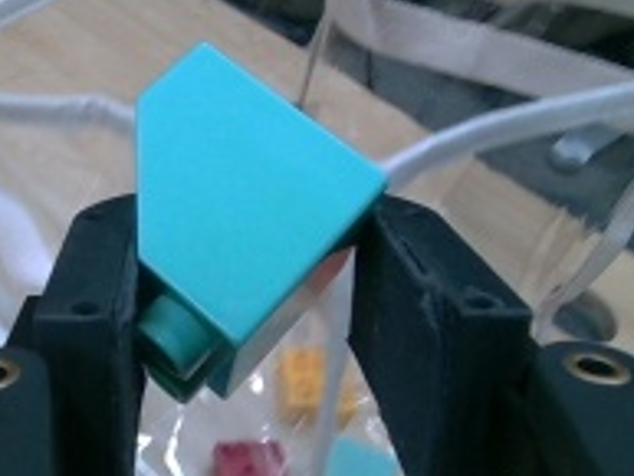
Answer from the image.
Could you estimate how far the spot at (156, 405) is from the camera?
About 34.4 cm
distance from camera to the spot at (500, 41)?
About 35.2 cm
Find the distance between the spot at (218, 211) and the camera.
About 8.7 cm
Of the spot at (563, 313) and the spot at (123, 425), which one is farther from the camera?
The spot at (563, 313)
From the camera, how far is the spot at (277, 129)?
About 9.4 cm
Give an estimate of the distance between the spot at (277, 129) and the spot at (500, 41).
About 28.5 cm
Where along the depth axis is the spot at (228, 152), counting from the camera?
About 9.1 cm
